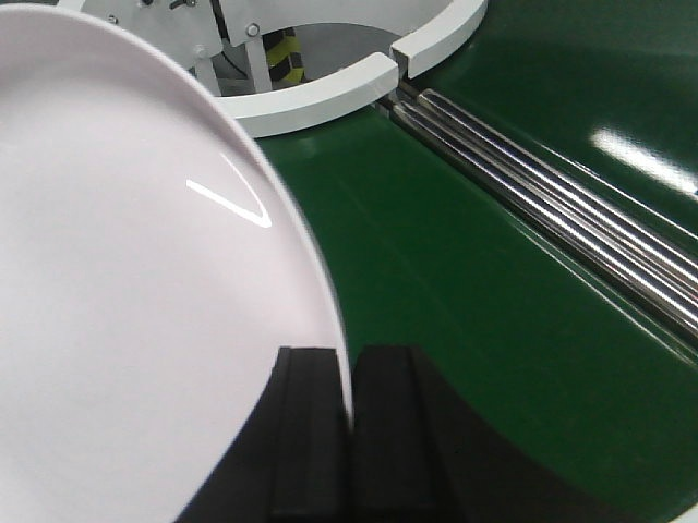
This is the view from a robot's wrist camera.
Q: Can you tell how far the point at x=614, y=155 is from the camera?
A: The depth is 573 mm.
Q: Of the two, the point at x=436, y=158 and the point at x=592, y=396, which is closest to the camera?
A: The point at x=592, y=396 is closest.
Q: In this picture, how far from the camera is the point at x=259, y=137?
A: 633 mm.
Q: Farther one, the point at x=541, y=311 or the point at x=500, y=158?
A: The point at x=500, y=158 sits farther back.
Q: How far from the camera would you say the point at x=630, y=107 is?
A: The depth is 618 mm.
